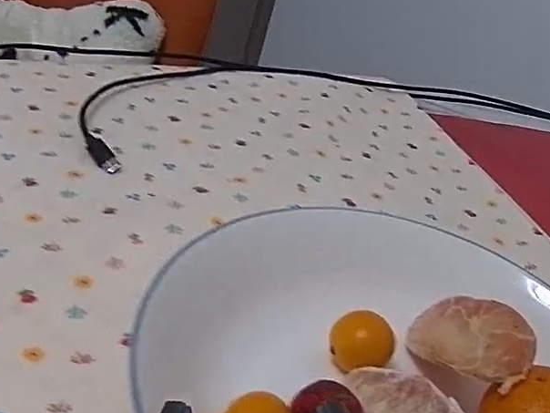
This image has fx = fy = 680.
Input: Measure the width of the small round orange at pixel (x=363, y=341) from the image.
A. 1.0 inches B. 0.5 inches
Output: A
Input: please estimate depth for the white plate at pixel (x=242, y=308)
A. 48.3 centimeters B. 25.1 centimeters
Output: B
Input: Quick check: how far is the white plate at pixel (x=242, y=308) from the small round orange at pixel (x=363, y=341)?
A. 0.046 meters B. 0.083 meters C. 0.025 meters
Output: A
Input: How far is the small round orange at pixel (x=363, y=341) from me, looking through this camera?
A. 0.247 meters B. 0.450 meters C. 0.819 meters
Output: A
